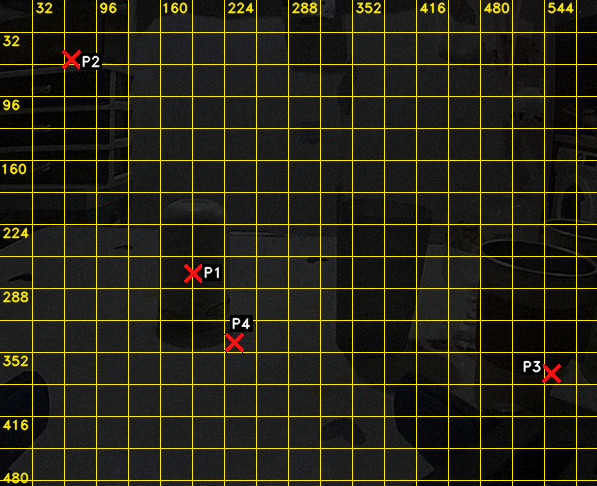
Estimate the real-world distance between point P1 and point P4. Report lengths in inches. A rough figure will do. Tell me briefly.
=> approx 3 in
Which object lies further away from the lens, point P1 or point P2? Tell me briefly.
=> Looks like point P2.
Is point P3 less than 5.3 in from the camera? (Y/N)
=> N
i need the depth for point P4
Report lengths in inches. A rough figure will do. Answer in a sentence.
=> It's roughly 17 in from the lens.
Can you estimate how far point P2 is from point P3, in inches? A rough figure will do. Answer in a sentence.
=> I'd say 46 in.
